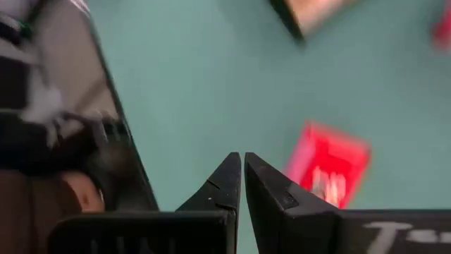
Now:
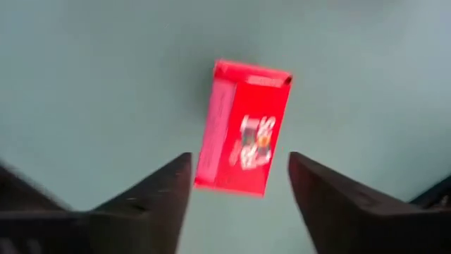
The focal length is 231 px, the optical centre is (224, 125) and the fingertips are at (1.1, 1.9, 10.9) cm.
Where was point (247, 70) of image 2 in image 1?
[330, 145]
